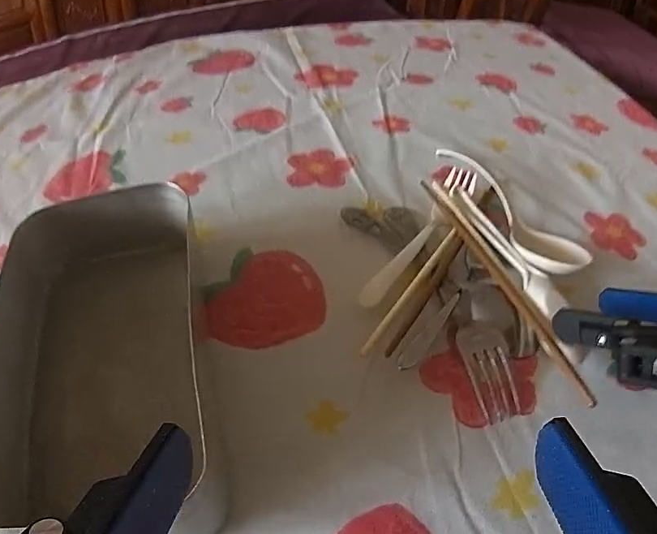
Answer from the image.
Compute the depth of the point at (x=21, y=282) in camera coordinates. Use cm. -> 27.1 cm or so.
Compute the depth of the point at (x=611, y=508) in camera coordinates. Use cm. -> 7.2 cm or so.
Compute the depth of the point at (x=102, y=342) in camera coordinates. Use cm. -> 28.1 cm or so.
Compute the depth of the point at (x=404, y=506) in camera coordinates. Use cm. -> 21.5 cm or so.
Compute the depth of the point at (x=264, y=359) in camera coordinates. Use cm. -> 27.4 cm or so.
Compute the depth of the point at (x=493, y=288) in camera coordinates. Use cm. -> 29.3 cm or so.
